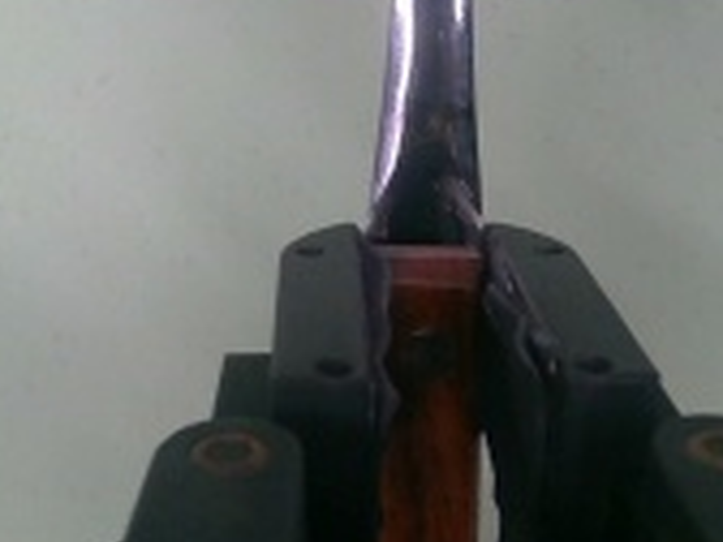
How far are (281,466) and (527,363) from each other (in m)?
0.024

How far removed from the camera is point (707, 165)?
151 millimetres

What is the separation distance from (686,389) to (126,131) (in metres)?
0.102

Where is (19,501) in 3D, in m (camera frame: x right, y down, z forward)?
(-0.060, 0.040, 0.162)

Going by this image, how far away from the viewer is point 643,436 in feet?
0.243

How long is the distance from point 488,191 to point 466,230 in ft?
0.173

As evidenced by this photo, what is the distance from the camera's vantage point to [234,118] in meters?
0.154

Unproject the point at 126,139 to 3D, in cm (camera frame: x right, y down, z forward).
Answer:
(-3.9, -2.2, 15.5)

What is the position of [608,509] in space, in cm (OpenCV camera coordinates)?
(2.0, 1.9, 7.5)

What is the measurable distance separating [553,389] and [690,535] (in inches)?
0.63

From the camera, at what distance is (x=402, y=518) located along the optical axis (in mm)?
96

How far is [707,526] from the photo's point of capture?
63 millimetres

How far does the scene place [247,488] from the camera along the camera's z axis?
6.5 cm

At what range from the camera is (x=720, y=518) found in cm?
6.3

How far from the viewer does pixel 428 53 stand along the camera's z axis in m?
0.098

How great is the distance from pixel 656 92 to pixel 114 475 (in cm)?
11.1

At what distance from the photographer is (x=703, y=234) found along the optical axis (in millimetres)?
152
